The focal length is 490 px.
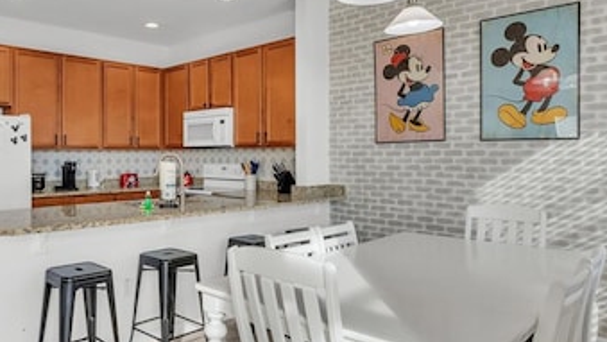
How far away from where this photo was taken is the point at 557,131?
3575mm

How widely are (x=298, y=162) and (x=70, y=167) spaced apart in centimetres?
246

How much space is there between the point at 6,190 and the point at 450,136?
143 inches

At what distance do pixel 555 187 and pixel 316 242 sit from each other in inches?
77.7

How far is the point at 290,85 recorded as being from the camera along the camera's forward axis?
4.71 m

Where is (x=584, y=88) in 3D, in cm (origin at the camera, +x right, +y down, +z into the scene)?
(167, -51, 349)

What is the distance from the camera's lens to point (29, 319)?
8.23 feet

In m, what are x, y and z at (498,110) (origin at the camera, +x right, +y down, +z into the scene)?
(1.29, -0.42, 3.77)

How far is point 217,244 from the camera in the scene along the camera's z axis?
3581 mm

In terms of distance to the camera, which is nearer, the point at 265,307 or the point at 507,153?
the point at 265,307

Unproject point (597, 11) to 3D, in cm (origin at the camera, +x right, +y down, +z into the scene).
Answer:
(173, -97, 346)

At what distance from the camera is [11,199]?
3.85m

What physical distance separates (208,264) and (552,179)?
2.34 m

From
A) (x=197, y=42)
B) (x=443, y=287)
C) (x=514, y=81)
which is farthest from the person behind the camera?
(x=197, y=42)

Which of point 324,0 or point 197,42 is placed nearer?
point 324,0

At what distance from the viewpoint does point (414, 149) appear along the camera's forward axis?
4159 millimetres

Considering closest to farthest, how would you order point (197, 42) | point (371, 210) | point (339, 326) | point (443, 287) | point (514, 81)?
point (339, 326), point (443, 287), point (514, 81), point (371, 210), point (197, 42)

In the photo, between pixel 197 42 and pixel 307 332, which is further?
pixel 197 42

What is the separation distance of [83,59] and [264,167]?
2.31 m

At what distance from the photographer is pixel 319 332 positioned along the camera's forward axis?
151 cm

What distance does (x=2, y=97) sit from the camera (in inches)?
171

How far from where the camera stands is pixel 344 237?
2804 mm

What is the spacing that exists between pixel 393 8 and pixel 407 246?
2181 millimetres
